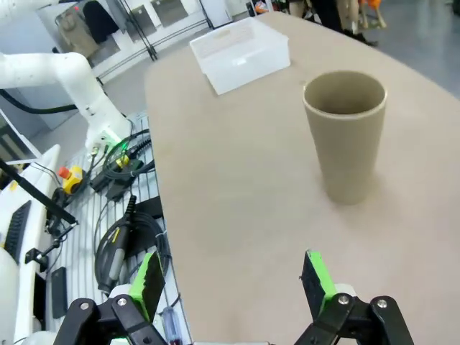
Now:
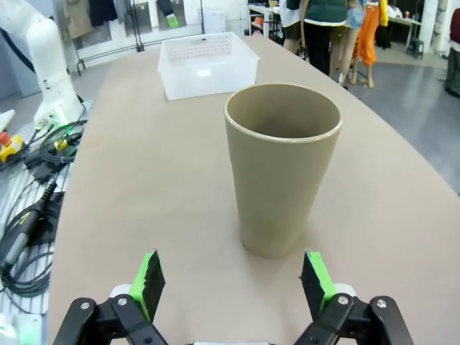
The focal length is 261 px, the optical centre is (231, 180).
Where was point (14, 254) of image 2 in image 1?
[115, 270]
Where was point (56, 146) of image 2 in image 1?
[119, 163]
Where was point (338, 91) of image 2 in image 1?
[363, 49]
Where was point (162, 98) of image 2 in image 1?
[211, 94]
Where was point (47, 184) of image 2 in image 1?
[124, 199]
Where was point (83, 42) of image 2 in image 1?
[93, 61]
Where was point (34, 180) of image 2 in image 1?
[109, 200]
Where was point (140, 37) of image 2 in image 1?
[147, 39]
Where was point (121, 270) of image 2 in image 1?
[239, 247]
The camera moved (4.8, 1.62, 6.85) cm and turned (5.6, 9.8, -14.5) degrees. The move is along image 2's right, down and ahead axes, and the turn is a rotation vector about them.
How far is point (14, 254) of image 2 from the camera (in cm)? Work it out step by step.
Match in image 1: (115, 270)
Lens distortion: too large to triangulate
Depth ≈ 37.1 cm
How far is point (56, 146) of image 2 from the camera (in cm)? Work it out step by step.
Match in image 1: (119, 163)
Lens distortion: too large to triangulate
Depth ≈ 64.0 cm
